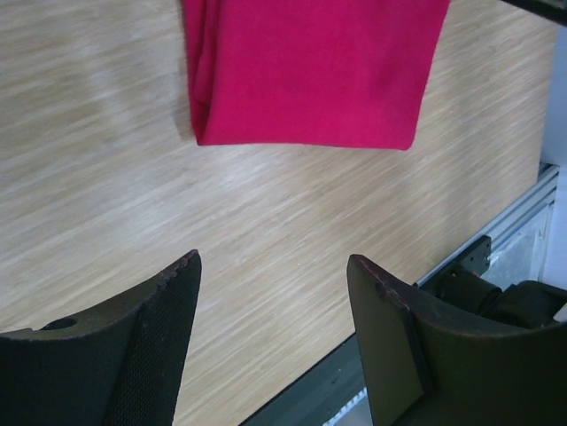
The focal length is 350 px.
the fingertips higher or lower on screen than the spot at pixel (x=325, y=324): higher
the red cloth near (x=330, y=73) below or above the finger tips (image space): above
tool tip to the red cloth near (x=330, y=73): 17.3 centimetres
